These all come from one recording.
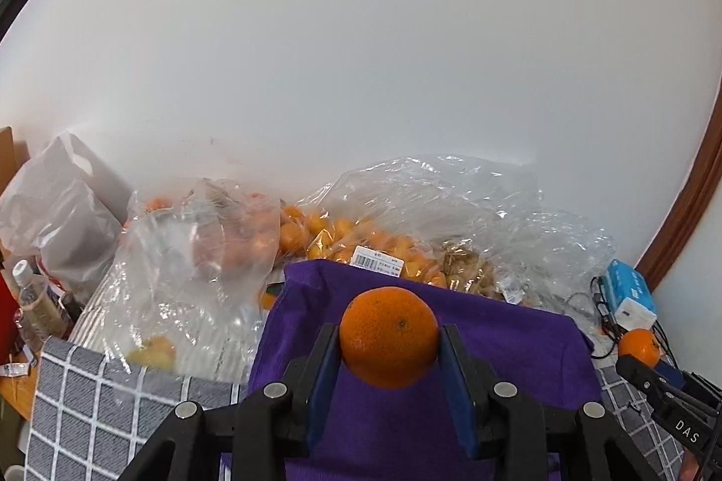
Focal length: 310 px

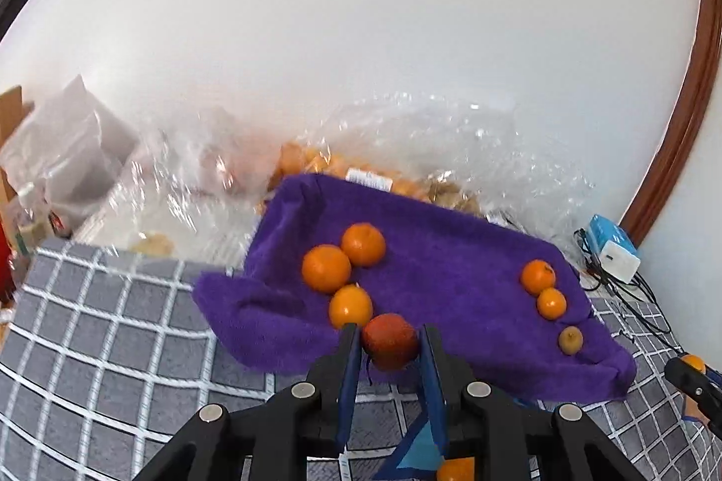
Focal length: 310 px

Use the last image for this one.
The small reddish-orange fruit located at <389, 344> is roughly 21 millimeters across.
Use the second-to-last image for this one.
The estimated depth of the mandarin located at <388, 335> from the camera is 104 millimeters.
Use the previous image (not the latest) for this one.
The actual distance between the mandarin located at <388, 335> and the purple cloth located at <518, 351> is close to 278 millimeters.
